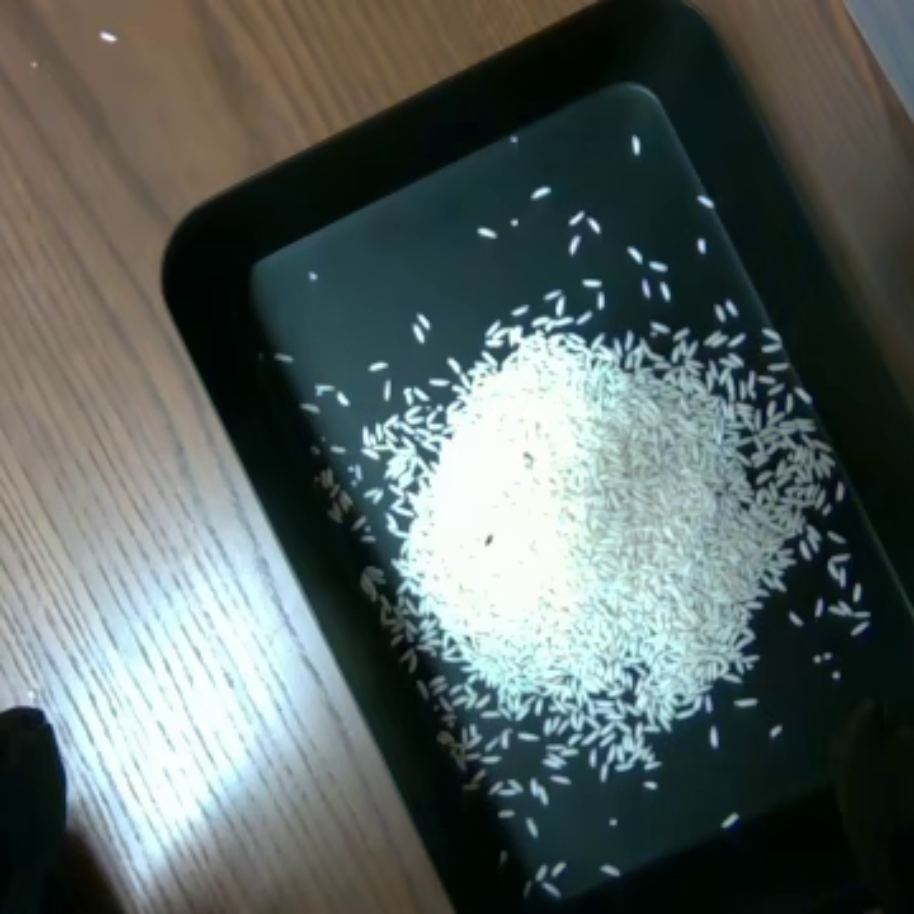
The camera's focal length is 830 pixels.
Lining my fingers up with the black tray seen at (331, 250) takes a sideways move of 3.9cm to the left.
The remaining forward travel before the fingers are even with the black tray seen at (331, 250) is 21.9cm.
